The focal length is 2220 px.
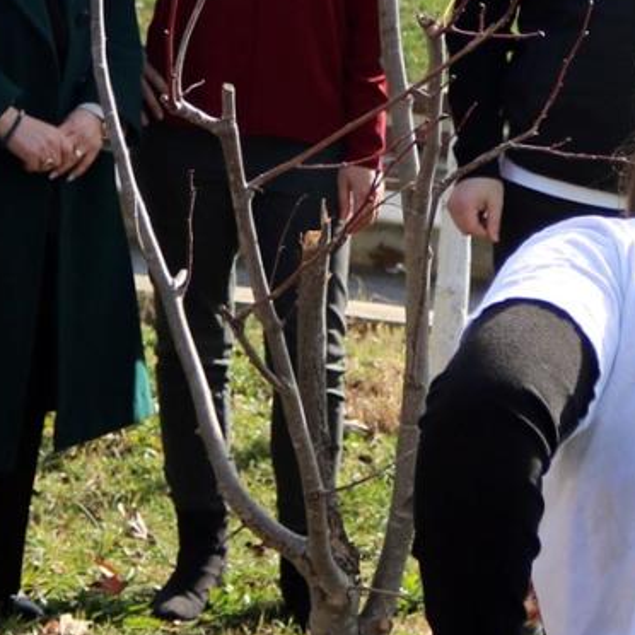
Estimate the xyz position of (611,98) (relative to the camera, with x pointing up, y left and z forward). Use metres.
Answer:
(0.45, -0.60, 4.53)

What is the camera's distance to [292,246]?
479 centimetres

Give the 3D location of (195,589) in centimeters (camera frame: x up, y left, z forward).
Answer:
(-61, 27, 499)

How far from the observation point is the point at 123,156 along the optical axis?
2.93 metres

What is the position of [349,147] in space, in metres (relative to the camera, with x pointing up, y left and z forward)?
(0.37, -0.07, 4.87)

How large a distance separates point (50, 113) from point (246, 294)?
6.94ft

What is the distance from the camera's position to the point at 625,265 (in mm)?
2026

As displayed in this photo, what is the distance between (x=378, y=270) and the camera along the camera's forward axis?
8287 mm

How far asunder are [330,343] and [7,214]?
0.74 m

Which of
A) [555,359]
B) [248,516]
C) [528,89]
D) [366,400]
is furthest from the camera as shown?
[366,400]

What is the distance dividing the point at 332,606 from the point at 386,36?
29.6 inches

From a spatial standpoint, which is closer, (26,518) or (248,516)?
(248,516)

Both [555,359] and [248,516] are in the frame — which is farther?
[248,516]

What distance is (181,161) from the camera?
15.7 feet

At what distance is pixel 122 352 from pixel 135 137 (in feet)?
1.52

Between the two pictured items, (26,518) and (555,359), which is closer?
(555,359)

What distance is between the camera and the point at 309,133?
4.78 metres

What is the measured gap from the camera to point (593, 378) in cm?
196

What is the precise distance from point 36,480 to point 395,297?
248 cm

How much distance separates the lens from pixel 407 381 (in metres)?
2.90

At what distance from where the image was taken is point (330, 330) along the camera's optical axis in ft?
15.9

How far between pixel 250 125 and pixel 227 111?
6.94 feet

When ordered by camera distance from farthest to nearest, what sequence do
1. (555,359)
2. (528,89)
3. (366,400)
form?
(366,400)
(528,89)
(555,359)
